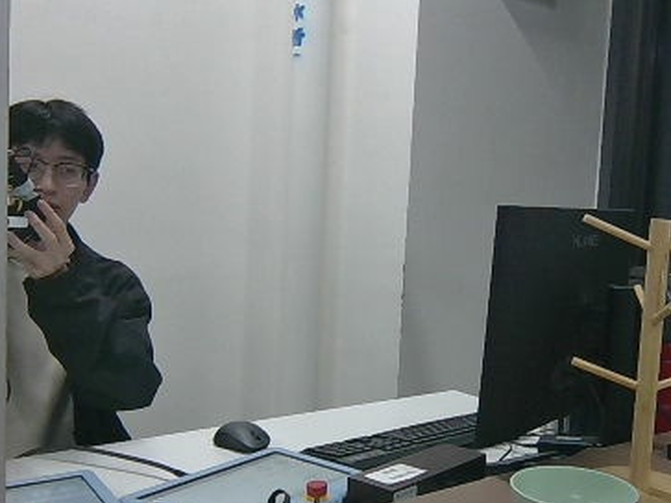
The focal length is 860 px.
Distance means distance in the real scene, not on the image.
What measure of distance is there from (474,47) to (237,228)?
3.216 feet

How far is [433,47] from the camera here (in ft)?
8.380

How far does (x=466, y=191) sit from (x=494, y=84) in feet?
1.170

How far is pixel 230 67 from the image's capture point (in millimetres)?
2862

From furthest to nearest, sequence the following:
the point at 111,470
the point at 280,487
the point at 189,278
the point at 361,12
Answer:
1. the point at 189,278
2. the point at 361,12
3. the point at 111,470
4. the point at 280,487

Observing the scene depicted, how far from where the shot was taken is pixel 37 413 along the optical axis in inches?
56.45

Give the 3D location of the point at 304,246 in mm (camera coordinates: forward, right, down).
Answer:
(2794, -98, -14)

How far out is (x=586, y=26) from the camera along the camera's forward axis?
2971 millimetres

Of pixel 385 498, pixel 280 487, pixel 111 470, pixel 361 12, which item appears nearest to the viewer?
pixel 385 498

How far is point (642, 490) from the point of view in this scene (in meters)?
0.997

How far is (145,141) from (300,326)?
29.36 inches

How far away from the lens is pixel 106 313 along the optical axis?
4.626ft

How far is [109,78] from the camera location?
104.26 inches

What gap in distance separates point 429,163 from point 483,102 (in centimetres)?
29.3

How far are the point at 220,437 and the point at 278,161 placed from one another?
4.907 feet

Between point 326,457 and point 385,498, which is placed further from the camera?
point 326,457

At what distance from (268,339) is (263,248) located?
1.003 feet

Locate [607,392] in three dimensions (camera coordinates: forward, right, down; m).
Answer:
(1.247, 0.406, 0.212)

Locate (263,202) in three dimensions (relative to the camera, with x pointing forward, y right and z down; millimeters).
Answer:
(2938, -237, -163)

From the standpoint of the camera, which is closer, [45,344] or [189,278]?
[45,344]

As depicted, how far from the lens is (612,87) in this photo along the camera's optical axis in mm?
3059

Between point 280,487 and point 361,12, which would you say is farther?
point 361,12

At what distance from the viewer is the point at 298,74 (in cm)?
272.8
